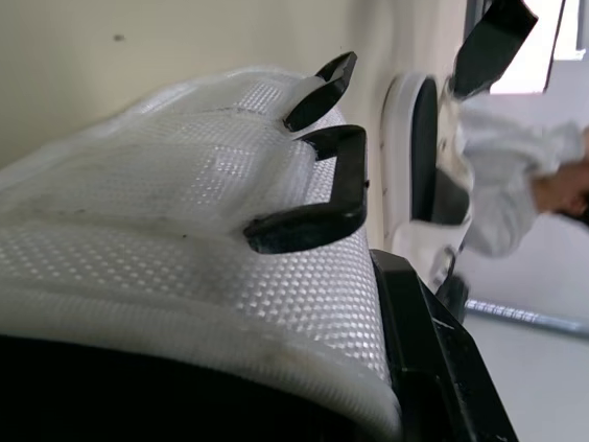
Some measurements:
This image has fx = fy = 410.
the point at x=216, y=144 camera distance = 8.1 cm
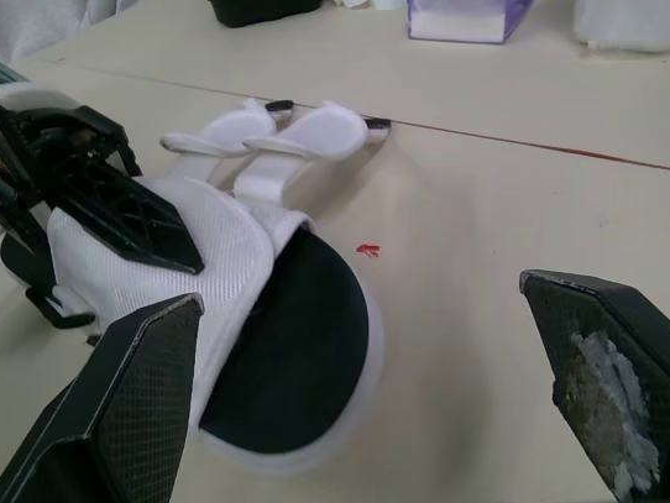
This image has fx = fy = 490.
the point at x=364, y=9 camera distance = 55.8 cm
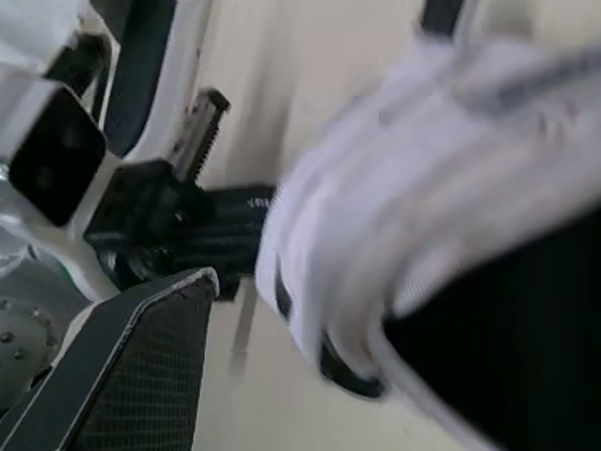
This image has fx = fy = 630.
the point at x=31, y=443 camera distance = 6.3 cm
